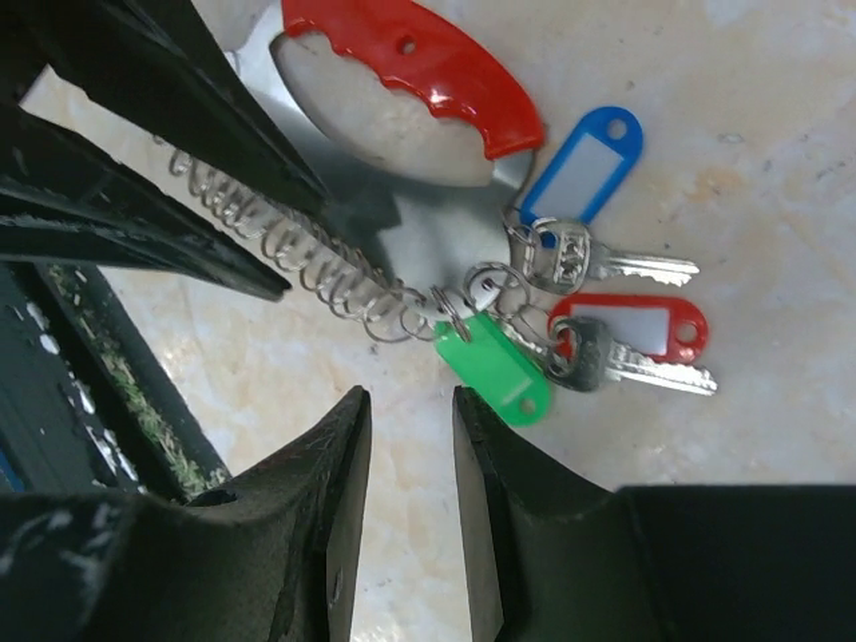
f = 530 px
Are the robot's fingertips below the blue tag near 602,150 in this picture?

Yes.

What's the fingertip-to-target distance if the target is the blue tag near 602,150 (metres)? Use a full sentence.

The blue tag near 602,150 lies roughly 0.097 m from the fingertips.

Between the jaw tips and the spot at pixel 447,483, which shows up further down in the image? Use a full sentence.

The spot at pixel 447,483 is further down in the image.

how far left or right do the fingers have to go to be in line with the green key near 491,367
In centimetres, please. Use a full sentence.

The horizontal offset in the image from the tool tip to the green key near 491,367 is 2.6 cm right.

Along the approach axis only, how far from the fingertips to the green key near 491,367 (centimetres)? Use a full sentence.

The green key near 491,367 lies ahead of the gripper tips, along the gripper axis, by 2.4 cm.

